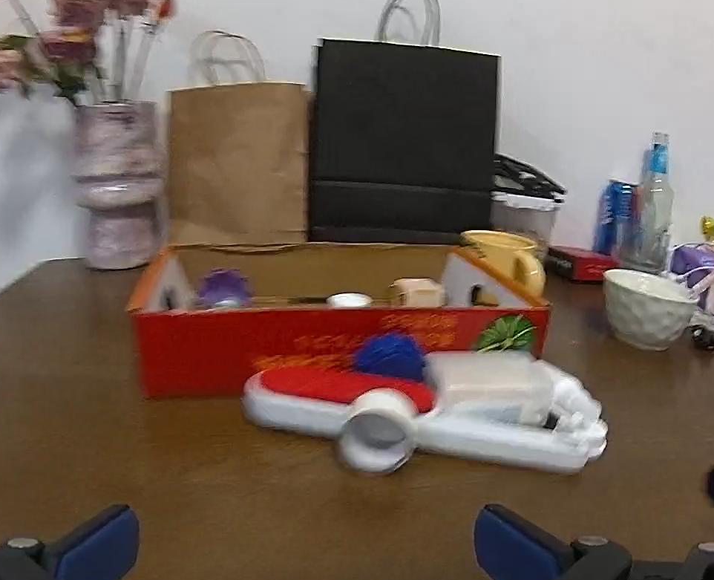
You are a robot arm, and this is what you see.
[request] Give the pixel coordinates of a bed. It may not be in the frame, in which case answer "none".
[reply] none
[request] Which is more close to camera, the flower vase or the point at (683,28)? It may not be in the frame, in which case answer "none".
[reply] the flower vase
